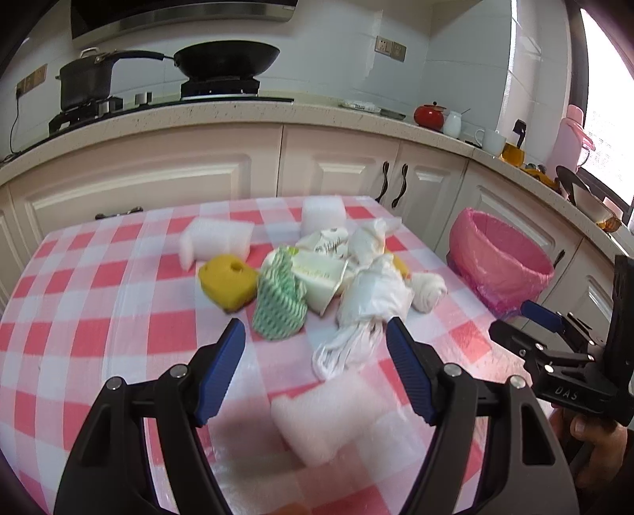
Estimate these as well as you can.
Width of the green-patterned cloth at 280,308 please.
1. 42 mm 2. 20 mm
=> 1
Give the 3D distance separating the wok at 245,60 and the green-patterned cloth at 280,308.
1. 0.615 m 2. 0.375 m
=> 1
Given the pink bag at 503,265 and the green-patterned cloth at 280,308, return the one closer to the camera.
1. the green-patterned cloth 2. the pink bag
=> 1
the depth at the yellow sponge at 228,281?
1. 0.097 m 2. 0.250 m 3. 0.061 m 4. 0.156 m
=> 2
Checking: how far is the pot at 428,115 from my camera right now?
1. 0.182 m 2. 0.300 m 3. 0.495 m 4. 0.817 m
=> 4
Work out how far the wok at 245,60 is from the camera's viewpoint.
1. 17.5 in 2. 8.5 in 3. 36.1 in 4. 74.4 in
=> 1
